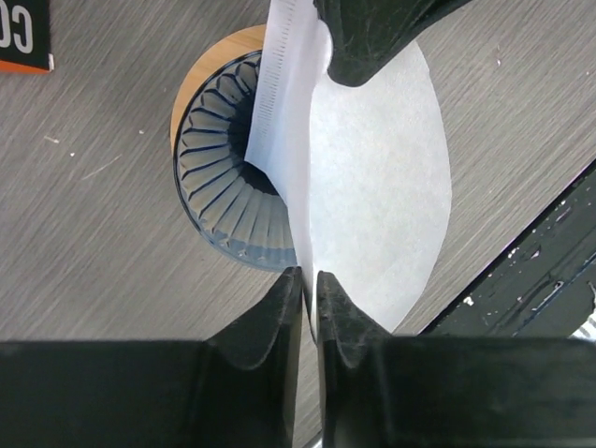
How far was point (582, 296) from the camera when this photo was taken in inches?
13.74

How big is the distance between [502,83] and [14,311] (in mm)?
439

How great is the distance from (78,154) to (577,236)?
41.6cm

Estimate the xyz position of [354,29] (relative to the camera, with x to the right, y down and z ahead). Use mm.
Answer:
(14, -49, 102)

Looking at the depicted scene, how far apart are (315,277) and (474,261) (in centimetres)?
24.7

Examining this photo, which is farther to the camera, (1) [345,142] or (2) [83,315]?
(2) [83,315]

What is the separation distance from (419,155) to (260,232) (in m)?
0.084

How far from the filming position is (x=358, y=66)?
4.43 inches

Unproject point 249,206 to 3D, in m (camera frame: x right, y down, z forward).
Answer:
(-0.023, -0.008, 0.194)

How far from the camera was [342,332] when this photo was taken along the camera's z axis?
0.085 metres

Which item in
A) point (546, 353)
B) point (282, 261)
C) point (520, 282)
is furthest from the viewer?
point (520, 282)

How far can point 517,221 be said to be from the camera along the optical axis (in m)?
0.335

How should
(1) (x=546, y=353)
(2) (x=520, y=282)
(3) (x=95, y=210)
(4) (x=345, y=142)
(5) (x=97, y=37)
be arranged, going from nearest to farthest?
1. (1) (x=546, y=353)
2. (4) (x=345, y=142)
3. (5) (x=97, y=37)
4. (3) (x=95, y=210)
5. (2) (x=520, y=282)

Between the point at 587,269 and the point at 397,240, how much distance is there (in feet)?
0.959

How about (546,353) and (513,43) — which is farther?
(513,43)

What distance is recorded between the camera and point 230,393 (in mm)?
45

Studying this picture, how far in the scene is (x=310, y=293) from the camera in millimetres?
143

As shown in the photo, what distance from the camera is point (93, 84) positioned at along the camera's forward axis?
0.302 m

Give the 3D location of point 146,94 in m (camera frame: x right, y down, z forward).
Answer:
(-0.112, -0.096, 0.304)

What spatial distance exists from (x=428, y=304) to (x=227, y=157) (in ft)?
0.800

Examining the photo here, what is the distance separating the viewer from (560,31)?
29.7 cm

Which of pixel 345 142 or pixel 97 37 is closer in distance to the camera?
pixel 345 142

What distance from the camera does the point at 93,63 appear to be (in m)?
0.298
